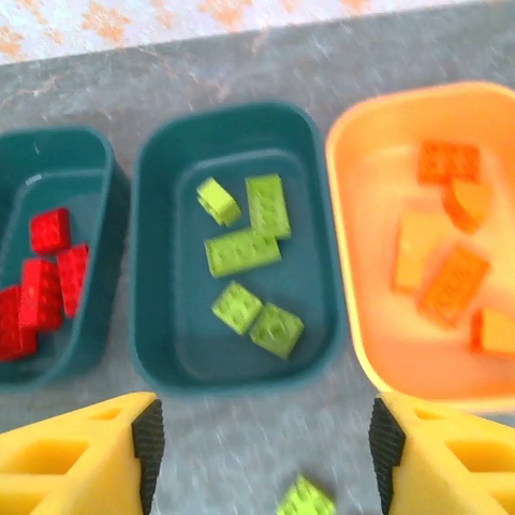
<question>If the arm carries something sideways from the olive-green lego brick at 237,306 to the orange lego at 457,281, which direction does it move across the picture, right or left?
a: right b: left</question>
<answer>a</answer>
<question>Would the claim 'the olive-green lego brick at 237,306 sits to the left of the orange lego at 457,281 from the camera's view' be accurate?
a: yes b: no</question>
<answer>a</answer>
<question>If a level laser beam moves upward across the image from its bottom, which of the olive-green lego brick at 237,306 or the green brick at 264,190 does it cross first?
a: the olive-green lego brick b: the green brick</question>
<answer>a</answer>
